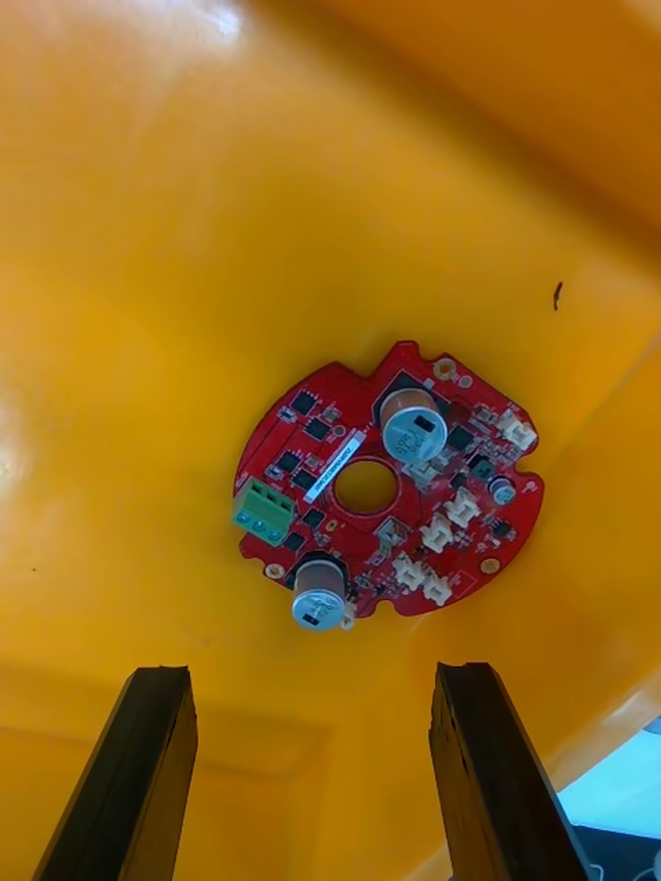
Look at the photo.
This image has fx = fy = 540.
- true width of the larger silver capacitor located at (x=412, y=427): 1.5 cm
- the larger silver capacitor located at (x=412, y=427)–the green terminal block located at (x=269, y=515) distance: 4.8 cm
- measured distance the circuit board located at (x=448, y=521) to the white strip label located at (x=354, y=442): 3.9 cm
